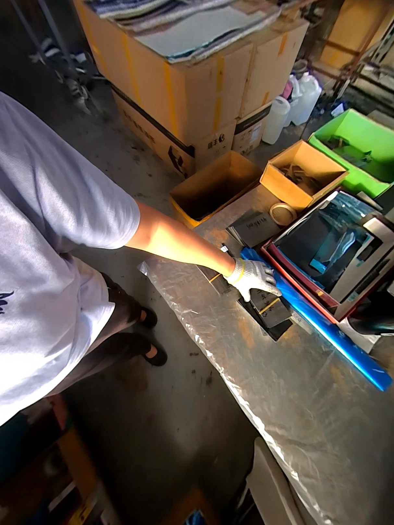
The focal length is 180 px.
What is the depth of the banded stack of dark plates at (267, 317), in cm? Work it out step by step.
Edges: (251, 290), (286, 330)
Real span: about 14.8 cm
Span in pixels = sqrt((286 - 251)^2 + (330 - 290)^2) = 53 px
Depth = focal length * real span / span in pixels = 180 * 14.8 / 53 = 50.3 cm
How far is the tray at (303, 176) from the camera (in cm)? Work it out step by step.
Edges: (273, 157), (325, 194)
Real span: about 21.9 cm
Span in pixels = sqrt((325 - 273)^2 + (194 - 157)^2) = 64 px
Depth = focal length * real span / span in pixels = 180 * 21.9 / 64 = 61.6 cm
